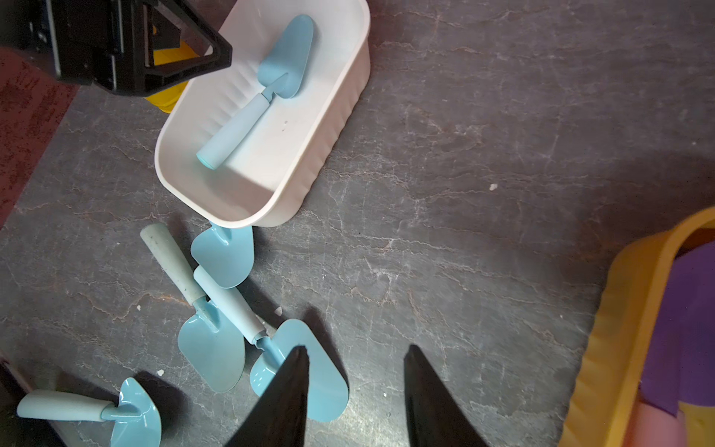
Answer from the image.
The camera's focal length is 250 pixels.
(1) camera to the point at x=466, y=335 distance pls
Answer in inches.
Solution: 8.5in
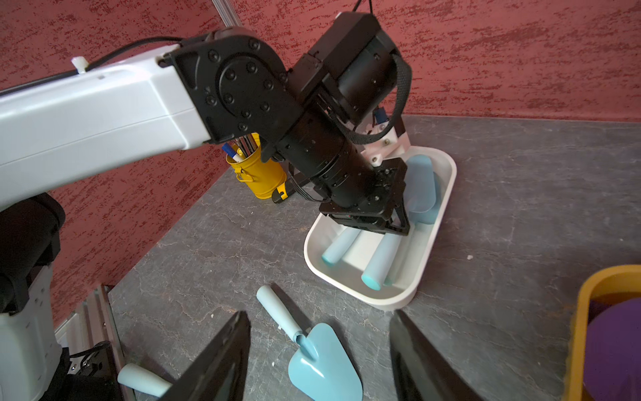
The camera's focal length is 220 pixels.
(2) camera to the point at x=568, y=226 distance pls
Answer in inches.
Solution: 11.1in
